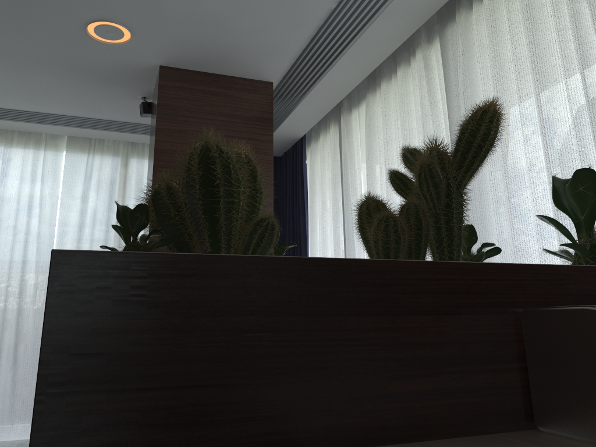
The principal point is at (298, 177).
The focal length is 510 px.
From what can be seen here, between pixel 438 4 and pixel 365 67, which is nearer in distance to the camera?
pixel 438 4

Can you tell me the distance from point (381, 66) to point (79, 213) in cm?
291

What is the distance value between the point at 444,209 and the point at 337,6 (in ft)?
7.44

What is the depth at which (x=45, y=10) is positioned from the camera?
9.24 feet

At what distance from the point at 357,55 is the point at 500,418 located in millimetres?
2924

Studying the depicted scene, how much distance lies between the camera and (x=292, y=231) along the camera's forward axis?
15.8ft

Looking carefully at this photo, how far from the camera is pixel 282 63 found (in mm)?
3425

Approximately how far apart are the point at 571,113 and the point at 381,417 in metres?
1.86

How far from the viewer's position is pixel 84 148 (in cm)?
477

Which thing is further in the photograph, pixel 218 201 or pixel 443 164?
pixel 443 164

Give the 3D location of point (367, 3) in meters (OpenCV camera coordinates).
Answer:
(0.38, -0.95, 2.81)

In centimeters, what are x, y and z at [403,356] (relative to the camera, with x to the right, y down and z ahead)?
(12, 21, 60)

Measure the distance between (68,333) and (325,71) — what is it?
126 inches

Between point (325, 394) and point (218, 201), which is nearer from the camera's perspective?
point (325, 394)

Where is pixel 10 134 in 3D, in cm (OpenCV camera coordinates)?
(-254, -38, 455)

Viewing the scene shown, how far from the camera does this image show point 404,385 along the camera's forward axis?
23.3 inches

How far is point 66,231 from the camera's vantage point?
4510 millimetres

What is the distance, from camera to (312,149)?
15.5 ft

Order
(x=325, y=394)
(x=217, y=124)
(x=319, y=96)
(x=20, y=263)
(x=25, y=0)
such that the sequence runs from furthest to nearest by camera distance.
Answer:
1. (x=20, y=263)
2. (x=319, y=96)
3. (x=217, y=124)
4. (x=25, y=0)
5. (x=325, y=394)

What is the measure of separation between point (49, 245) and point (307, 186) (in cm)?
242

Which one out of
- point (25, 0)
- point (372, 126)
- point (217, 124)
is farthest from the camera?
point (372, 126)

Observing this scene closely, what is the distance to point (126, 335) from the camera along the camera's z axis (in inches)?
19.8

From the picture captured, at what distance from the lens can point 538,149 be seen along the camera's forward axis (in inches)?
88.4
